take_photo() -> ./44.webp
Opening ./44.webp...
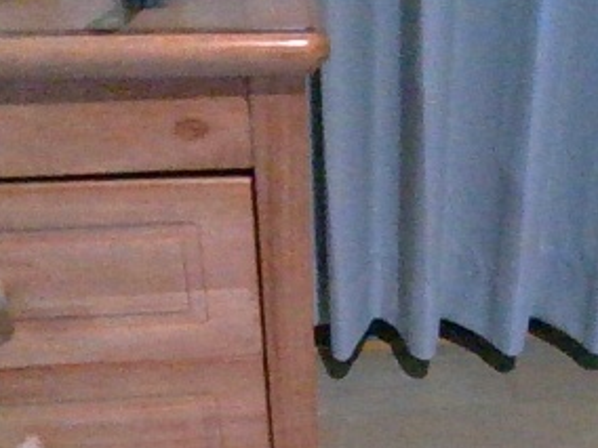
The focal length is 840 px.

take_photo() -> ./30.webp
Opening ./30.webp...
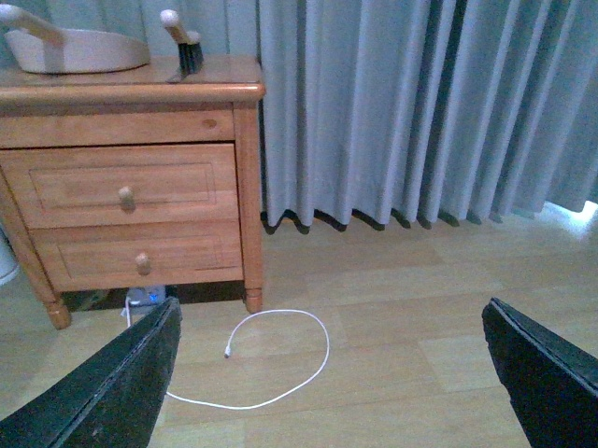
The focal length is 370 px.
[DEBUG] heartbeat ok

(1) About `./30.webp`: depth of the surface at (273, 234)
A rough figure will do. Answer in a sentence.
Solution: The surface at (273, 234) lies at roughly 118 cm from the camera.
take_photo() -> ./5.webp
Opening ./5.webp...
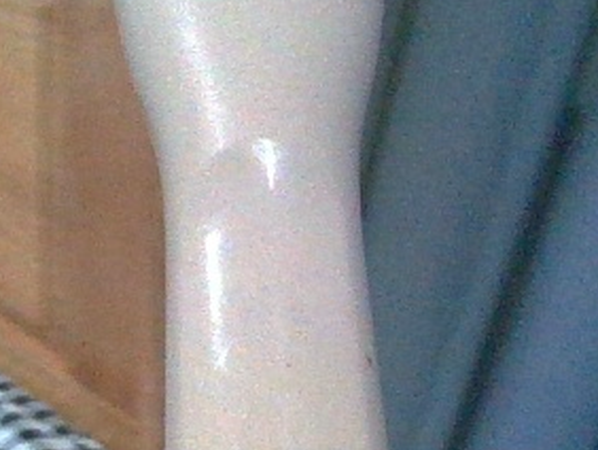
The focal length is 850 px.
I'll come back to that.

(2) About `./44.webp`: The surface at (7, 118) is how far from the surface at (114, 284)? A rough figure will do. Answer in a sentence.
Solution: The actual distance between the surface at (114, 284) and the surface at (7, 118) is close to 14 cm.
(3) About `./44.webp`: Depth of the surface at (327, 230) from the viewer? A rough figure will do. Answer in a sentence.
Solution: Looking through the camera, the surface at (327, 230) is about 98 cm away.
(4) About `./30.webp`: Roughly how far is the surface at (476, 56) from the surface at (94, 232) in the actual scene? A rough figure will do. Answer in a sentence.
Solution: The surface at (476, 56) and the surface at (94, 232) are 94 cm apart.
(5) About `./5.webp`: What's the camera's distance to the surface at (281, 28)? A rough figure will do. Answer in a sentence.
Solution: The depth at the surface at (281, 28) is 10 cm.
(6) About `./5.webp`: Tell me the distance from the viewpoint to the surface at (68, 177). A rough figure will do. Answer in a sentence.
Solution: Looking through the camera, the surface at (68, 177) is about 47 cm away.
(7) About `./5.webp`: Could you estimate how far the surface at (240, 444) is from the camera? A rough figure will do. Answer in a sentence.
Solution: Relative to the camera, the surface at (240, 444) sits at a depth of 8 cm.
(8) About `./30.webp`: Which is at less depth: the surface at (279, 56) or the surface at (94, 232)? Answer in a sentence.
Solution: In the comparison between the surface at (279, 56) and the surface at (94, 232), the closer to the camera is the surface at (94, 232).
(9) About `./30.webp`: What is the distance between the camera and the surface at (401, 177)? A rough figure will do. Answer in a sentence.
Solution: The estimated depth of the surface at (401, 177) from the camera is 105 cm.
